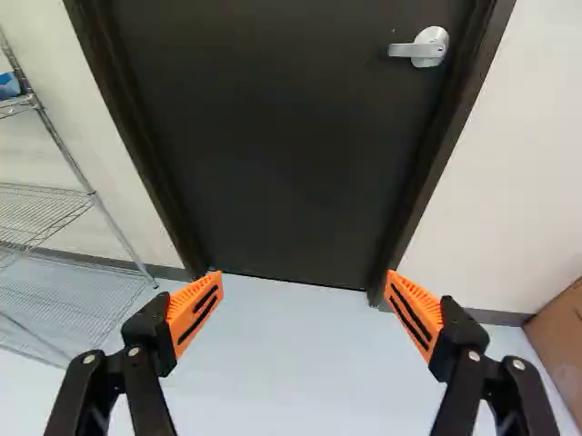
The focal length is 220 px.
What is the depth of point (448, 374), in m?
0.105
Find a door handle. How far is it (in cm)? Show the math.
Position in the image: (427, 52)
Opposite edges: (415, 38), (428, 66)
Apparent size = sqrt((428 - 415)^2 + (66 - 38)^2) = 31 px
Real size: about 7.3 cm
Depth = focal length * real size / apparent size = 220 * 7.3 / 31 = 51.8 cm
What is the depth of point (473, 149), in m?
0.585
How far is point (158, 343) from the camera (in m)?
0.110
